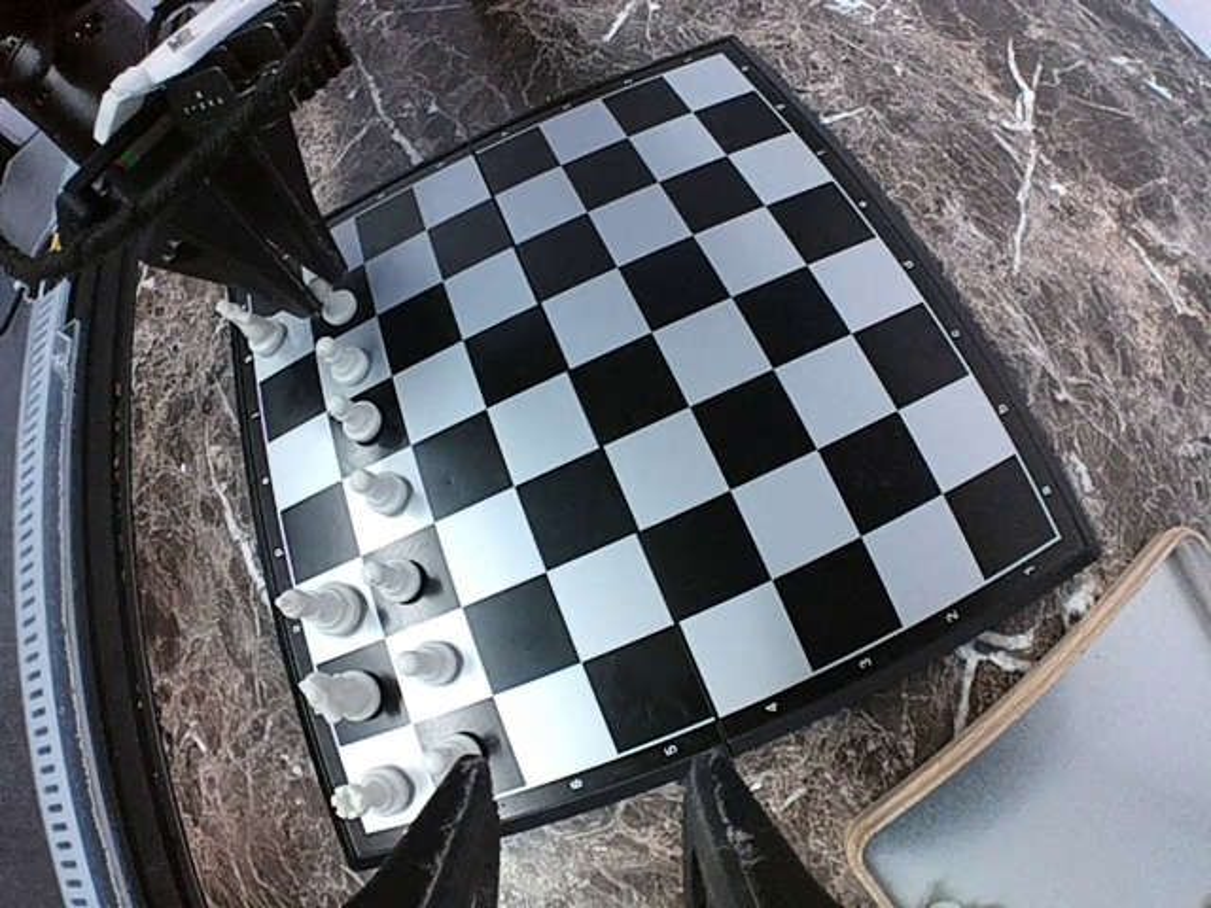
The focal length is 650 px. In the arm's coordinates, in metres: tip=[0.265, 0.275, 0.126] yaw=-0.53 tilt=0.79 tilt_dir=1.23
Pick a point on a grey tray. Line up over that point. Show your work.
Grey tray: pixel (1060, 759)
Spot straight below the gripper: (652, 728)
Gap right in the picture ≈ 0.142 m
Gap up in the picture ≈ -0.027 m
Picture right, in the arm's axes = (cos(yaw), sin(yaw)) = (cos(-0.53), sin(-0.53)) = (0.863, -0.506)
Picture up, in the arm's axes = (-sin(yaw), cos(yaw)) = (0.506, 0.863)
Move = gap right × picture right + gap up × picture up = 0.142 × (0.863, -0.506) + (-0.027) × (0.506, 0.863) = (0.109, -0.095) m
New position = tip + move = (0.265, 0.275) + (0.109, -0.095) = (0.374, 0.180) m
Length of the move = √(0.109² + (-0.095)²) = 0.145 m
Lined up before moving (within 0.02 m)? 0.145 ≥ 0.02, so no
